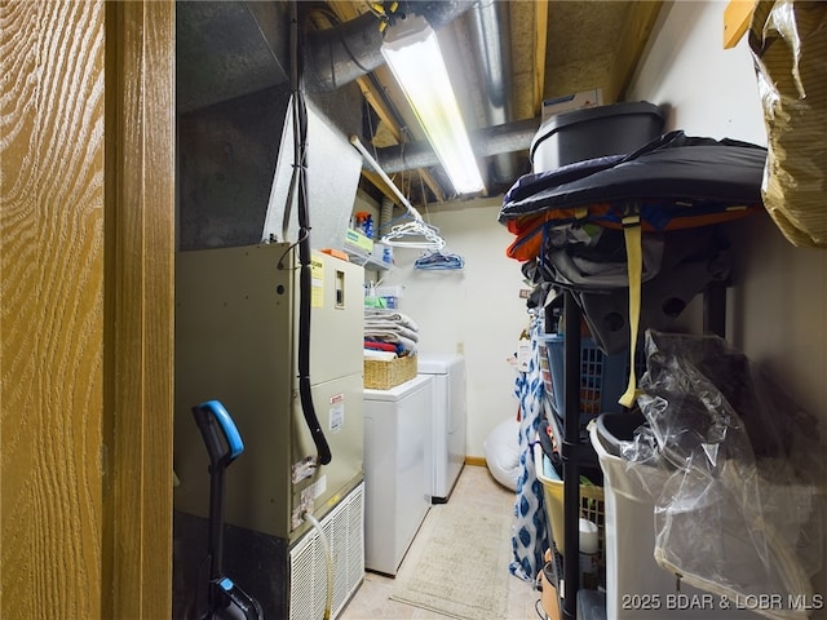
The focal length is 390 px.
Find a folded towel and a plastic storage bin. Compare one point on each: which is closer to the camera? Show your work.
Folded towel: at (390, 317), depth ≈ 220.1 cm
Plastic storage bin: at (595, 133), depth ≈ 128.4 cm
Depths: 128.4 < 220.1
Closer to the camera: plastic storage bin
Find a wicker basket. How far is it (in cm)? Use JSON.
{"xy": [389, 372], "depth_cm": 201.8}
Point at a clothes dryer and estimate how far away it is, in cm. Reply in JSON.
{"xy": [396, 470], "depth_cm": 186.2}
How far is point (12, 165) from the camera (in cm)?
62.6
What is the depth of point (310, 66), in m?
1.621
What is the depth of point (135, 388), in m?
0.691
